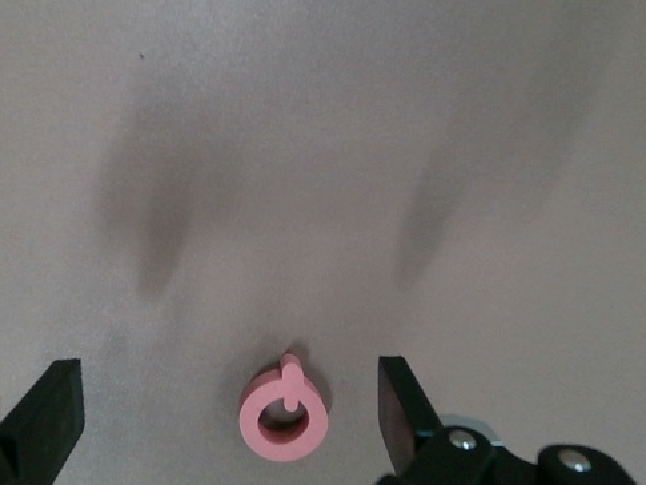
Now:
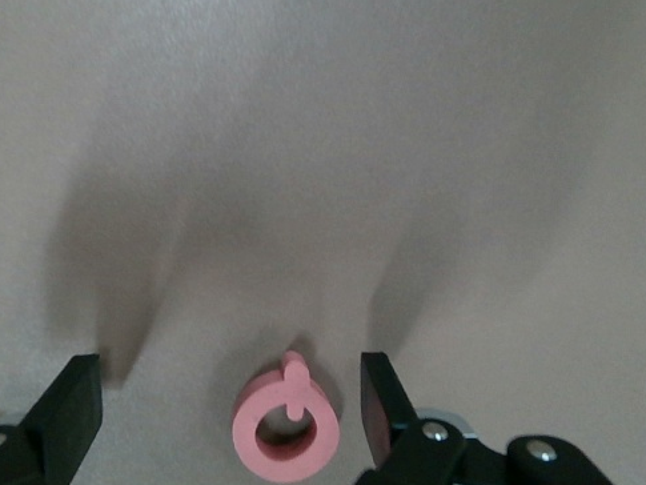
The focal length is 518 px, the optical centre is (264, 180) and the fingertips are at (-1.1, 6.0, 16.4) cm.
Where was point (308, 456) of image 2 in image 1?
[302, 440]
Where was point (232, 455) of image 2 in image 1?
[239, 438]
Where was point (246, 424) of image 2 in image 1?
[250, 414]
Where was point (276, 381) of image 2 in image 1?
[275, 379]
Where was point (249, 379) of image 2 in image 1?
[253, 376]
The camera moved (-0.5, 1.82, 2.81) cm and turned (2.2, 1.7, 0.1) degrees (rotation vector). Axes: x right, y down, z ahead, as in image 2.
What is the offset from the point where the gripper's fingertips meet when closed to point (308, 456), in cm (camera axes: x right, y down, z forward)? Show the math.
Same point in image 1: (302, 440)
Lens distortion: small
Corrected for the turn = (302, 440) rotated by (-2.2, -1.7, -0.1) degrees = (288, 465)
Shift in x = 288 − 308 = -20 px
Pixels from centre = 288 − 264 = 24 px
Depth = (focal length × move right − pixels from centre × move ahead) ÷ shift = (518 × (-0.5) − 24 × 2.81) ÷ (-20) = (-259 − 67.44) ÷ (-20) = -326.44 ÷ (-20) = 16.3 cm
Right of the camera = (x − centre x) × depth ÷ focal length = (308 − 264) × 16.3 ÷ 518 = 1.4 cm
Down from the camera = (y − centre y) × depth ÷ focal length = (456 − 180) × 16.3 ÷ 518 = 8.7 cm
From the fingertips = (right, down, depth) − fingertips = (1.4, 8.7, 16.3) − (-1.1, 6.0, 16.4) = (2.5, 2.7, -0.1) cm
Between the fingers? no
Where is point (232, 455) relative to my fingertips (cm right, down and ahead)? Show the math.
Same point in image 1: (239, 438)
Lens distortion: small
Corrected for the turn = (239, 438) rotated by (-2.2, -1.7, -0.1) degrees = (223, 464)
Shift in x = 223 − 232 = -9 px, too small to triangulate
Depth by eye ≈ 16.2 cm
Right of the camera = (x − centre x) × depth ÷ focal length = (232 − 264) × 16.2 ÷ 518 = -1.0 cm
Down from the camera = (y − centre y) × depth ÷ focal length = (455 − 180) × 16.2 ÷ 518 = 8.6 cm
From the fingertips = (right, down, depth) − fingertips = (-1.0, 8.6, 16.2) − (-1.1, 6.0, 16.4) = (0.1, 2.6, -0.2) cm
Between the fingers? no
